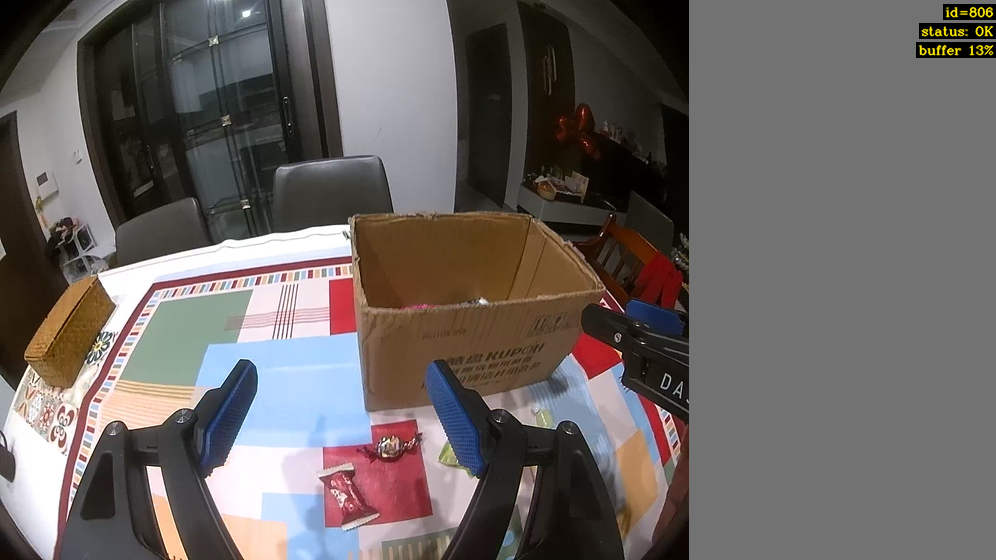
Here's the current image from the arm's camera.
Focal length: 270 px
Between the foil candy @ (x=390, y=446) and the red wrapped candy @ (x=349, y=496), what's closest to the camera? the red wrapped candy
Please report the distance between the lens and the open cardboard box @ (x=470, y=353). 18.9 centimeters
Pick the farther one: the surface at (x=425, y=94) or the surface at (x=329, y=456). the surface at (x=425, y=94)
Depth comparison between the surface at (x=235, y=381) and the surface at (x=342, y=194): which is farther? the surface at (x=342, y=194)
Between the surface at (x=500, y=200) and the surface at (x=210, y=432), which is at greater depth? the surface at (x=500, y=200)
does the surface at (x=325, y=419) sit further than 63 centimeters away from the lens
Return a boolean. false
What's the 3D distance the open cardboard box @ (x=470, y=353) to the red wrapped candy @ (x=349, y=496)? 15.7 centimeters
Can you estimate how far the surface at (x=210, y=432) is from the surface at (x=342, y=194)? 82.7 centimeters
